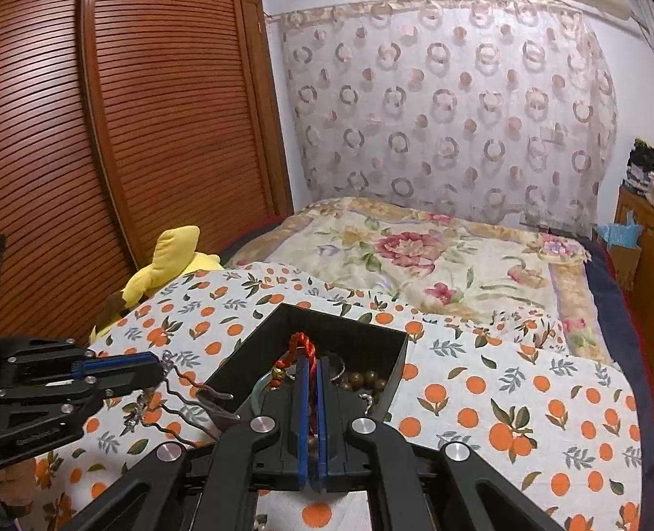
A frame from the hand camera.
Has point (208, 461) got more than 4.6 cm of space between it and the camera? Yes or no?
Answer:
Yes.
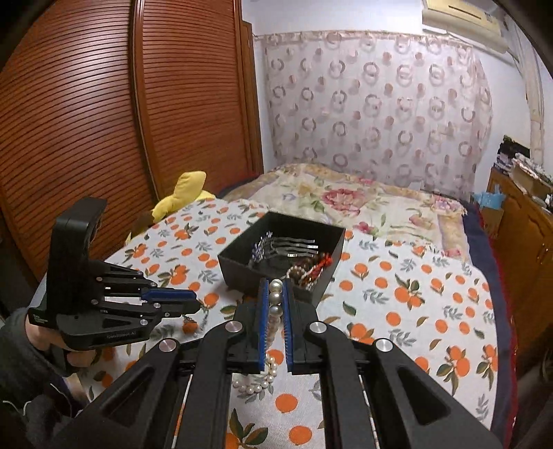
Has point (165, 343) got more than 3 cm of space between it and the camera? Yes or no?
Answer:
Yes.
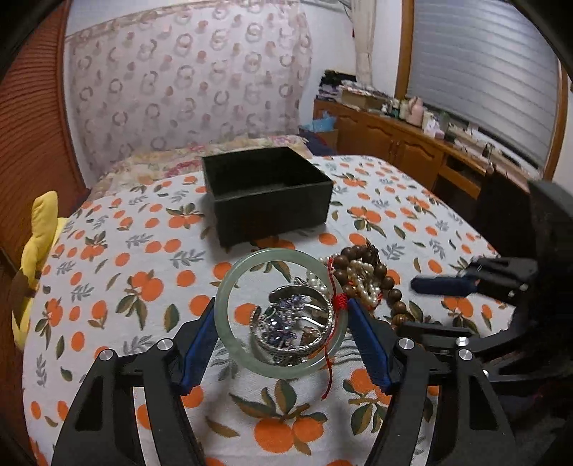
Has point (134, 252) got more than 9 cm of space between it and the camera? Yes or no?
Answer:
Yes.
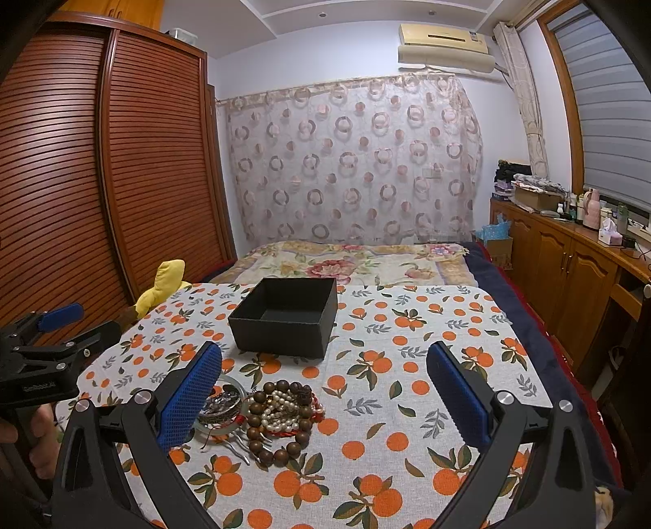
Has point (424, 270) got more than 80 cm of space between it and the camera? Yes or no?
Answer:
Yes.
